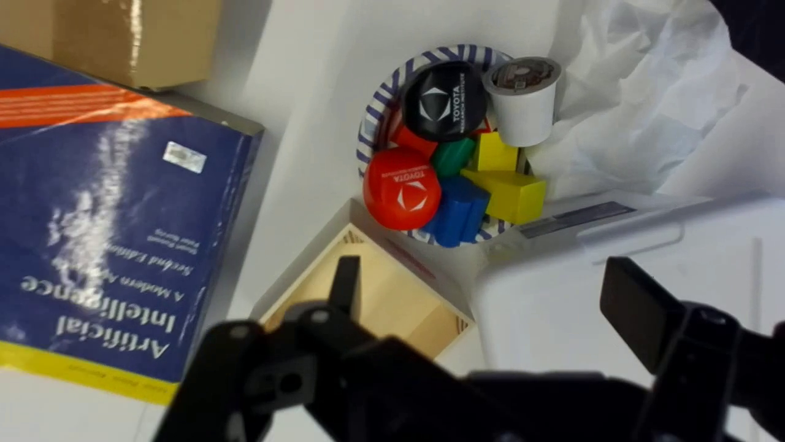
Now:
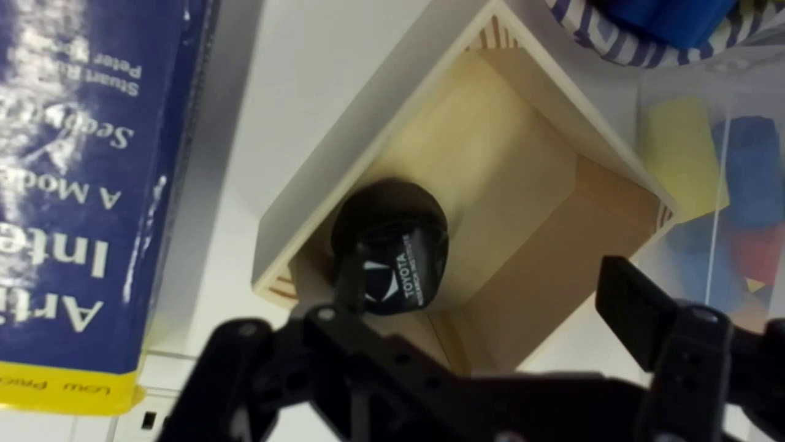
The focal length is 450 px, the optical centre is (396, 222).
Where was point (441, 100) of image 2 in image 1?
[355, 247]
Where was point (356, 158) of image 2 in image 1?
[290, 286]
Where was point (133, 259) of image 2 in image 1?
[185, 325]
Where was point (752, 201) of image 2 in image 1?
hidden
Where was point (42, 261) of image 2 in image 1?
[145, 322]
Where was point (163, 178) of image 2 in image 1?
[203, 288]
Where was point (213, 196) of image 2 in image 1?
[230, 291]
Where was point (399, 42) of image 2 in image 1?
[330, 219]
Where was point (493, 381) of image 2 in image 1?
on the gripper
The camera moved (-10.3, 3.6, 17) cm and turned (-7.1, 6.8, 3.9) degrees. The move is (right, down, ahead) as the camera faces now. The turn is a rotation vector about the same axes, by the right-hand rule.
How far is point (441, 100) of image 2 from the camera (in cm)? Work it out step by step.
Same point in image 1: (355, 247)
Lens distortion: small
Without the rotation = (355, 247) rotated by (7.1, -6.8, -3.9) degrees = (300, 196)
Disparity in x = 300 - 441 = -141 px
Pixels from centre = 300 - 396 = -96 px
Depth = (focal length * move right - pixels from centre * move ahead) / disparity = (450 * (-10.3) - (-96) * 17) / (-141) = (-4635 - (-1632)) / (-141) = -3003 / (-141) = 21.3 cm
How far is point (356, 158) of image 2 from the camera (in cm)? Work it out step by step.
Same point in image 1: (290, 286)
Lens distortion: small
Without the rotation = (290, 286) rotated by (7.1, -6.8, -3.9) degrees = (236, 240)
Disparity in x = 236 - 356 = -120 px
Pixels from centre = 236 - 396 = -160 px
Depth = (focal length * move right - pixels from centre * move ahead) / disparity = (450 * (-10.3) - (-160) * 17) / (-120) = (-4635 - (-2720)) / (-120) = -1915 / (-120) = 16.0 cm
